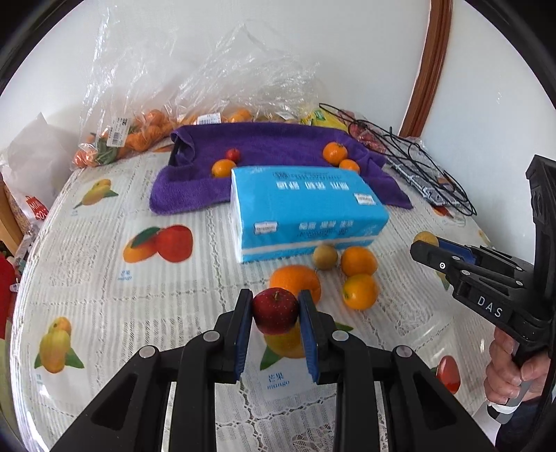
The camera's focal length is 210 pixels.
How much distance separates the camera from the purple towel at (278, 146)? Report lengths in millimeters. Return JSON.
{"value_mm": 369}

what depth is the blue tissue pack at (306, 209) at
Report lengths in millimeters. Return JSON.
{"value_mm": 178}

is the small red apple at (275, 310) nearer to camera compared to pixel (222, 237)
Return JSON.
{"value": true}

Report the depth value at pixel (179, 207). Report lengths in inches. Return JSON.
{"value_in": 8.9}

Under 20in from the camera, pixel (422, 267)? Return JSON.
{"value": true}

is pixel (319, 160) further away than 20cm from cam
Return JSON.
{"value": true}

